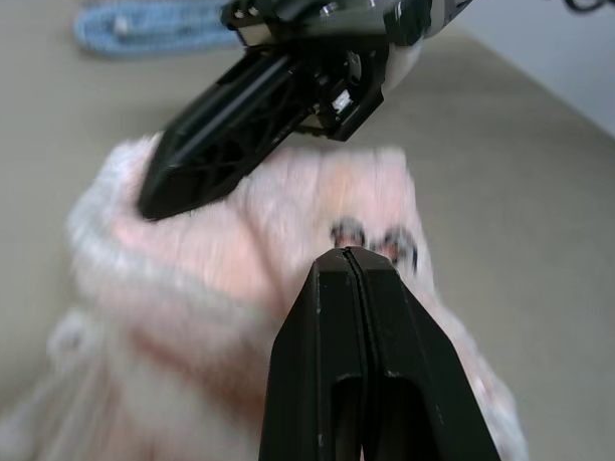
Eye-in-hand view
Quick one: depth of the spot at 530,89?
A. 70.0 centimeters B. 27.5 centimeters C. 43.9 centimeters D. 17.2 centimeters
B
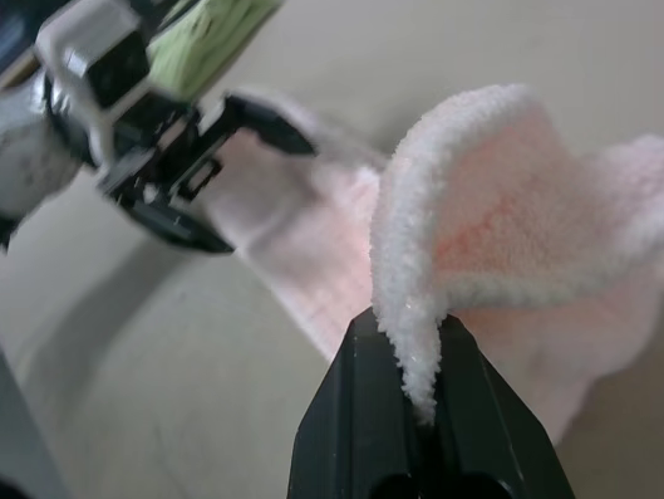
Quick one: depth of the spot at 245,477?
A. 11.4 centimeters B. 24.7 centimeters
B
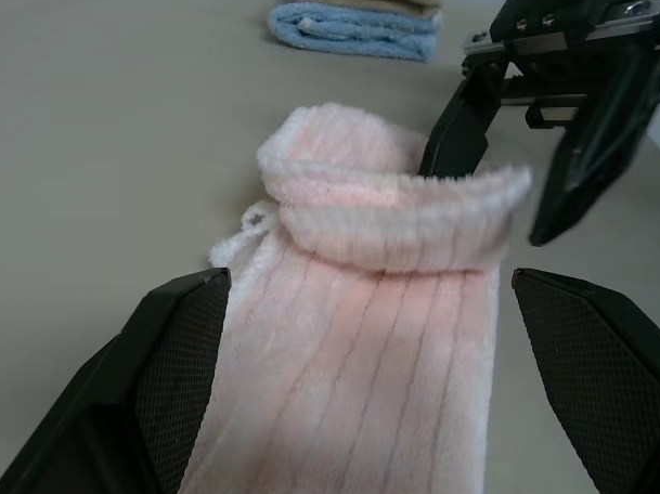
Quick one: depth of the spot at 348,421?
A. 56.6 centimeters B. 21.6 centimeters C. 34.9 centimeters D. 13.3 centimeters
D
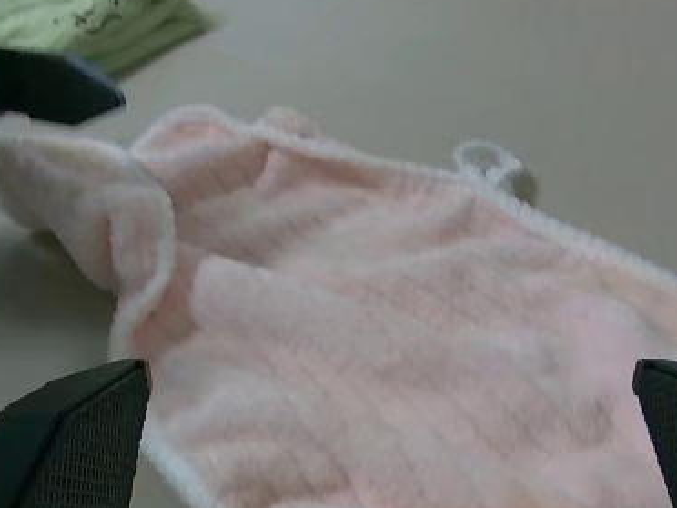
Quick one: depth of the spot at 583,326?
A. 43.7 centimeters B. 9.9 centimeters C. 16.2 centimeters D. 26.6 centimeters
D
